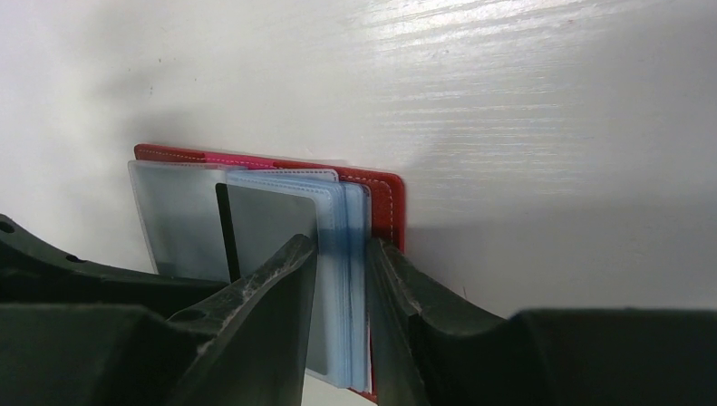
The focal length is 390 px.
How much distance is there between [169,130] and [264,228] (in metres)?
0.085

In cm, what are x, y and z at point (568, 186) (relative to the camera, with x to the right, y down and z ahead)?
(6.2, -0.5, 11.6)

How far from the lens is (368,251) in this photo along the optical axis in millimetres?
141

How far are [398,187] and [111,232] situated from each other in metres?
0.239

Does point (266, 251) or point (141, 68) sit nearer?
point (266, 251)

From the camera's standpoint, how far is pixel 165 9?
0.584 feet

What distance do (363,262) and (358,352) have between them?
1.70 inches

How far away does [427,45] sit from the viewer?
123 mm

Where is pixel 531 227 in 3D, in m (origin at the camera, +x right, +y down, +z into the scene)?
(0.055, 0.008, 0.125)

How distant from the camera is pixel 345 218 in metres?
0.151

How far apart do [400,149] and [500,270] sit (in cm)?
5.4

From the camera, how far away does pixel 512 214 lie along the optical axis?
127mm

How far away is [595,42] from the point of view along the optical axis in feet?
0.333

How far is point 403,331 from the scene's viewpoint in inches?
2.89

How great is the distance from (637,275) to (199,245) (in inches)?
7.31

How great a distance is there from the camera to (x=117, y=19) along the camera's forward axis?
0.198 metres

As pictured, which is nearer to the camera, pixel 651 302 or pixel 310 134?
pixel 651 302

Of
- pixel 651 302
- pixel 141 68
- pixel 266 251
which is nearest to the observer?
pixel 651 302

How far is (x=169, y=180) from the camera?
199mm

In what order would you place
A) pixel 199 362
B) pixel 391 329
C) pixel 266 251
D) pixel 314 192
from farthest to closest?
pixel 266 251 > pixel 314 192 > pixel 391 329 > pixel 199 362

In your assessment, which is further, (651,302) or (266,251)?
(266,251)

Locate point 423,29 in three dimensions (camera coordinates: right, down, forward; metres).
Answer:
(0.020, -0.055, 0.122)

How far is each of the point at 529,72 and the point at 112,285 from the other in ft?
0.634
